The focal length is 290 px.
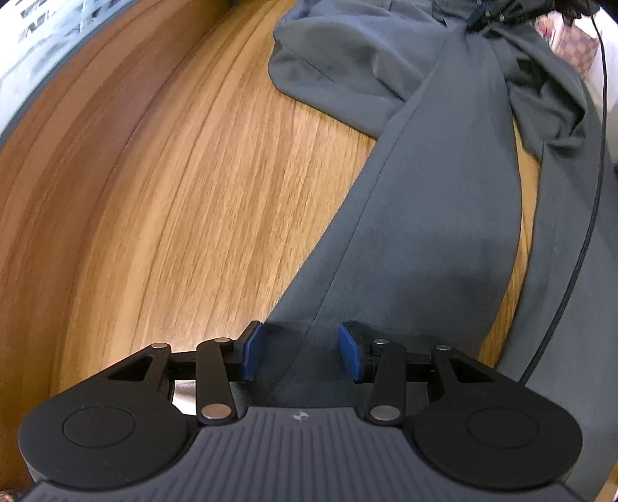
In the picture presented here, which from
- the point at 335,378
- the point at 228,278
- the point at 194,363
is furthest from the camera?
the point at 228,278

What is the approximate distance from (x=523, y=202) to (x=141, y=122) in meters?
0.391

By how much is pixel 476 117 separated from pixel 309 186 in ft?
0.509

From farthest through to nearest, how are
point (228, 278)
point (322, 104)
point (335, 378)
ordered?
point (322, 104), point (228, 278), point (335, 378)

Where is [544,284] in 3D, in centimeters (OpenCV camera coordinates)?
(16.6, 2.0, 14.9)

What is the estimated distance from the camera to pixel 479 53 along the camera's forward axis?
0.219 meters

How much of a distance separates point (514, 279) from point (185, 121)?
0.326 metres

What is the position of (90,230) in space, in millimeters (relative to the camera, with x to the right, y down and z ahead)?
(-213, -25, 227)

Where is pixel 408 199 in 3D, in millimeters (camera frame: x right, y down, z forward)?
(63, -35, 167)

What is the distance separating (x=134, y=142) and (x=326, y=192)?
225mm

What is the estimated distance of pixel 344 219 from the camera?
16.3 centimetres

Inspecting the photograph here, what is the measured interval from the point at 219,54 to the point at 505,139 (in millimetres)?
353

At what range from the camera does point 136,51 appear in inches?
8.86

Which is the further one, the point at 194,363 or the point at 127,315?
the point at 127,315

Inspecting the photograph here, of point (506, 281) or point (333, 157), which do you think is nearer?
point (506, 281)

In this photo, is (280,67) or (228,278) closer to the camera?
(228,278)

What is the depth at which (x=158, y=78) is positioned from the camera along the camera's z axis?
0.902 feet

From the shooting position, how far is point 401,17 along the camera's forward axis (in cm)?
26.4

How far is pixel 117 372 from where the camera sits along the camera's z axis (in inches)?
2.67

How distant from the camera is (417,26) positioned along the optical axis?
221 millimetres

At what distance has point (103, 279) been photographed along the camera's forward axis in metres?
0.206

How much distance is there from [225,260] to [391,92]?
20.3cm

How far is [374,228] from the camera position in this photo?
0.160 m
